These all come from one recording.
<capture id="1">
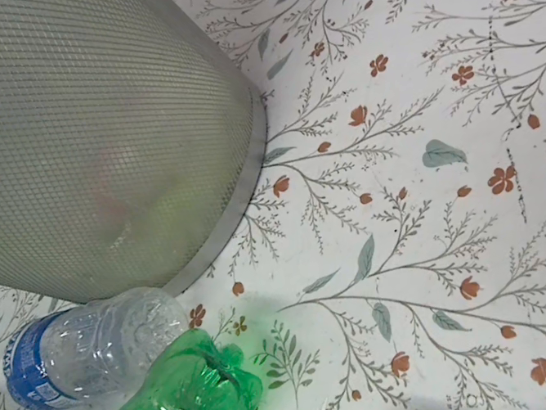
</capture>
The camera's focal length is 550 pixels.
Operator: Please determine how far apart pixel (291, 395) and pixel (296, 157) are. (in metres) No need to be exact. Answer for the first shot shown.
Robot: Roughly 0.16 metres
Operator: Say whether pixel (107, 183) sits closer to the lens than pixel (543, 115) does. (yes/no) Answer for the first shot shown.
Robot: No
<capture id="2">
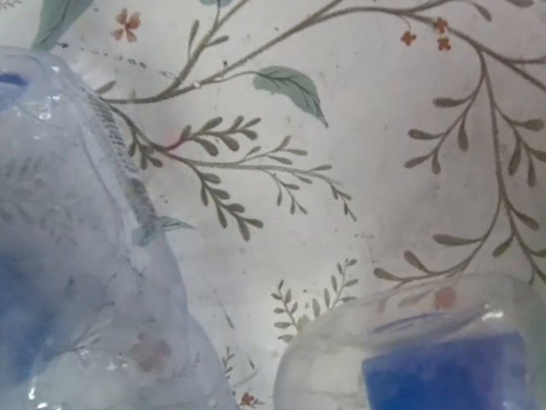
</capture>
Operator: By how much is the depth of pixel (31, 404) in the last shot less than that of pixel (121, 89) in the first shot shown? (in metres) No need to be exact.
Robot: 0.20 metres
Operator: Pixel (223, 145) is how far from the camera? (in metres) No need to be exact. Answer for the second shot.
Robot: Roughly 0.19 metres
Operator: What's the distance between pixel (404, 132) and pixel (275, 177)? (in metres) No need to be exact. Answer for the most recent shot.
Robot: Roughly 0.04 metres
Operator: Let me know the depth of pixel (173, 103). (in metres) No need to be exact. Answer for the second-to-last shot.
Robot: Roughly 0.38 metres
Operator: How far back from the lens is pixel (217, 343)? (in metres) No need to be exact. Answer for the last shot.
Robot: Roughly 0.19 metres
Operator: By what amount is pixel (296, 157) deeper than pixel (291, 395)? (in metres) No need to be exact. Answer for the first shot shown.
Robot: Roughly 0.08 metres
